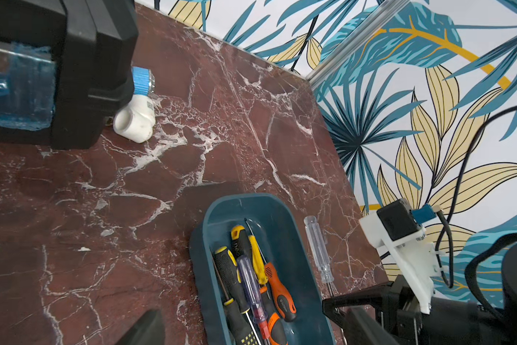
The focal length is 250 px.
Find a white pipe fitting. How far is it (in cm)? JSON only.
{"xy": [133, 120], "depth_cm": 30.1}
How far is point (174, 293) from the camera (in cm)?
29.3
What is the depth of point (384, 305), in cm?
23.4
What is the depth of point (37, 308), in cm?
21.7
